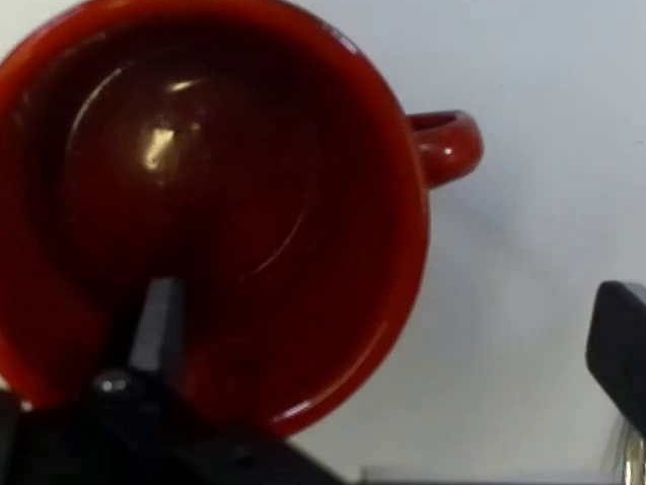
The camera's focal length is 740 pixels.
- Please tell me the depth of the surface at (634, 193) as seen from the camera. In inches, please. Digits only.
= 9.5
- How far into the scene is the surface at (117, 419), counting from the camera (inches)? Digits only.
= 4.1
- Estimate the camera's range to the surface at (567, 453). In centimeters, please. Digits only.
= 26.0
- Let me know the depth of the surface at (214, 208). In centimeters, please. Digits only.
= 20.6
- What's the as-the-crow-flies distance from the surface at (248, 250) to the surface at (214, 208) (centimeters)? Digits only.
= 1.5
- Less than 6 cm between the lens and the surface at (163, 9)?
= no
